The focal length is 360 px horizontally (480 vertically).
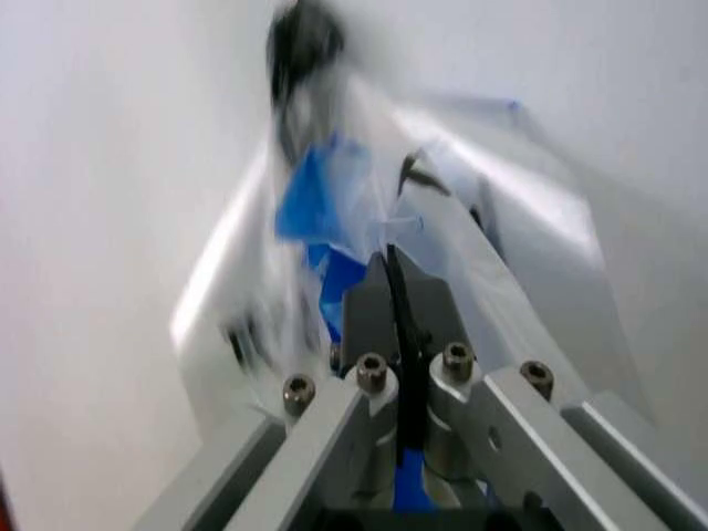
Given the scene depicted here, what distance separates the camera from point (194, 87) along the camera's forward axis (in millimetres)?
355

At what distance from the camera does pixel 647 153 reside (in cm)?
22.3

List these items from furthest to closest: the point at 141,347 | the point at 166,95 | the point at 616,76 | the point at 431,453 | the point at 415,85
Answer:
the point at 141,347 → the point at 166,95 → the point at 415,85 → the point at 616,76 → the point at 431,453

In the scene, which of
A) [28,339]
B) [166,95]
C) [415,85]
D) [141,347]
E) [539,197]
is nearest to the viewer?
[539,197]

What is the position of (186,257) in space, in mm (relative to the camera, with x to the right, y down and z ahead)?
(-180, -8, 390)

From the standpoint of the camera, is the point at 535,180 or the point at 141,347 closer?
the point at 535,180

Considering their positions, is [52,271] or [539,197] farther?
[52,271]

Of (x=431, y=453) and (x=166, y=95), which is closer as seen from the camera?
(x=431, y=453)

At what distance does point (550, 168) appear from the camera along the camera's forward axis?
189 mm

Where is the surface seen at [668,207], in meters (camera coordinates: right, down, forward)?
(0.197, -0.028, 0.222)

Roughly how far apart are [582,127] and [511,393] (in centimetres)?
21.8

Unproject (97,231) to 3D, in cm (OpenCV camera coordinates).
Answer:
(-31.6, -3.3, 44.3)

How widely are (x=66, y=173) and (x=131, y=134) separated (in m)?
0.129

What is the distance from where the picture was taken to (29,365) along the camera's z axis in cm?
55.0

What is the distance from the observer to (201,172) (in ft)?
1.199

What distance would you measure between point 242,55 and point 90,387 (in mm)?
414

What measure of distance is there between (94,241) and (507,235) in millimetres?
482

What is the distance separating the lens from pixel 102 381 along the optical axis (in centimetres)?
48.2

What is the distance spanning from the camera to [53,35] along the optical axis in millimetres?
424

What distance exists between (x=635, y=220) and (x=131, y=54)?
46.9 centimetres

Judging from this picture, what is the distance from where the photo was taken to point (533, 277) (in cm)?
18.7

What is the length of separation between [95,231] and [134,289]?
3.15 inches

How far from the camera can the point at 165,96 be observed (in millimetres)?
371
